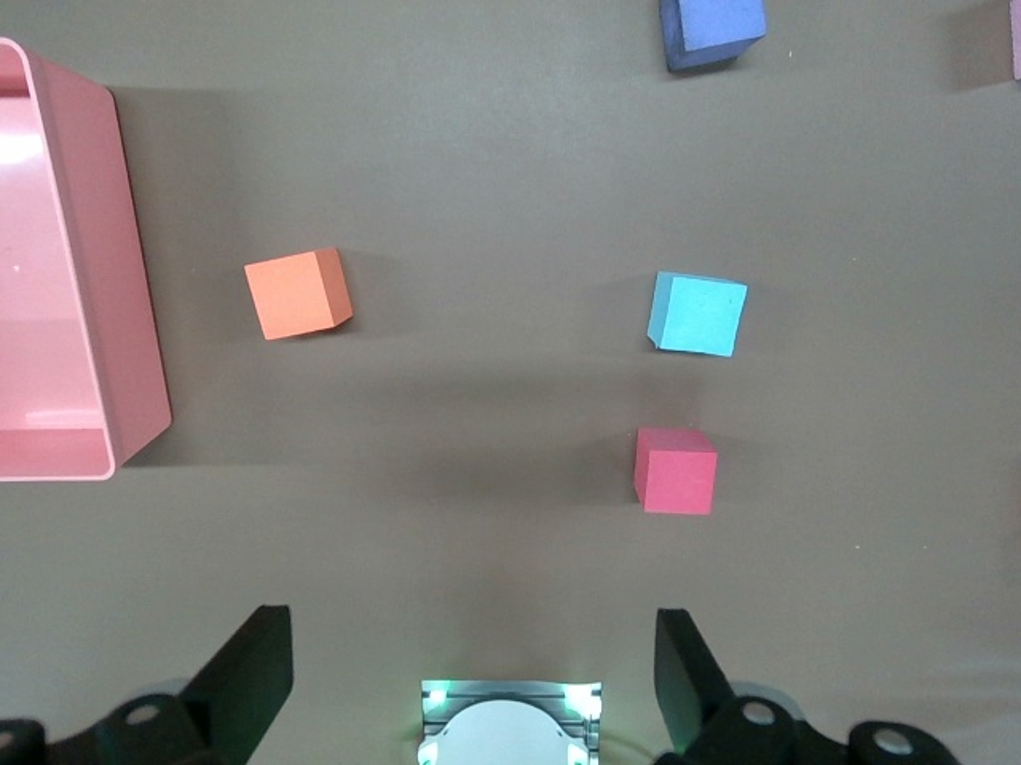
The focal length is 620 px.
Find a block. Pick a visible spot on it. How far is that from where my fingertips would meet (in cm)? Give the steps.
Where the fingertips would meet: pixel (476, 622), depth ~ 16.4 cm
Block: pixel (299, 290), depth ~ 49.5 cm
Ahead = object depth - fingertip depth = 49.5 - 16.4 = 33.1 cm
Right of the fingertips ~ -16.3 cm
Down from the fingertips ~ -14.1 cm
Straight-line distance = sqrt(ahead**2 + right**2 + down**2) = sqrt(33.1**2 + (-16.3)**2 + (-14.1)**2) = 39.5 cm
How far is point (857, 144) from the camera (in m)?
0.51
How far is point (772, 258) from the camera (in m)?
0.54
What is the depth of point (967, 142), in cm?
51.3
